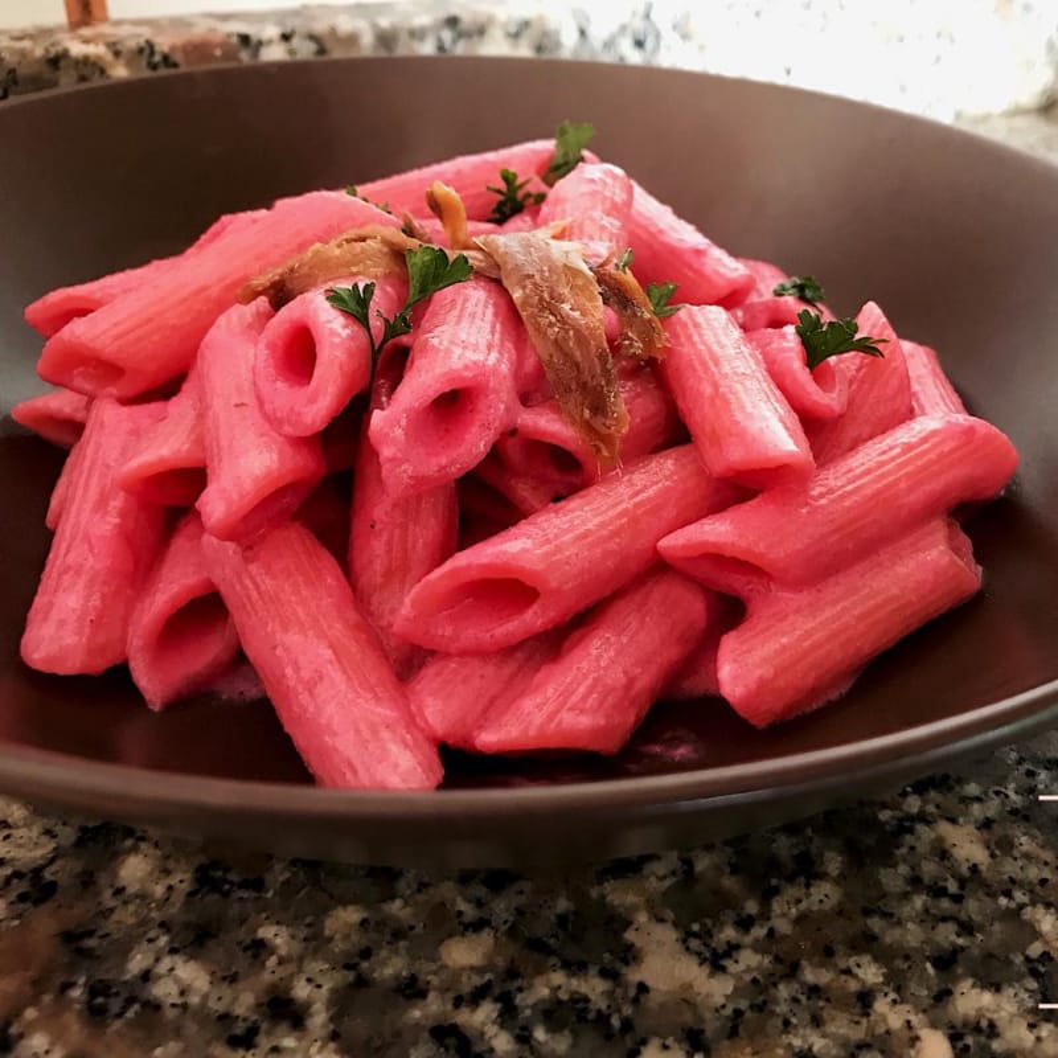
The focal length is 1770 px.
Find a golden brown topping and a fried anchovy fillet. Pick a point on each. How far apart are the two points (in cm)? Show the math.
Golden brown topping: at (564, 332), depth ≈ 26.6 cm
Fried anchovy fillet: at (347, 262), depth ≈ 27.2 cm
Difference in the image plane ≈ 3.5 cm
Depth difference = 27.2 - 26.6 = 0.6 cm
Straight-line distance = √(difference in the image plane² + depth difference²) = √(3.5² + 0.6²) = 3.6 cm
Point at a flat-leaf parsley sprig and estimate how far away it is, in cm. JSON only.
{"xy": [418, 290], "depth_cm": 26.8}
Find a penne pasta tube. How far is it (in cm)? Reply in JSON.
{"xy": [189, 300], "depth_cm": 28.9}
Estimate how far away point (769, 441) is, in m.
0.258
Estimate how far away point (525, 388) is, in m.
0.267
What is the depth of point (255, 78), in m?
0.359
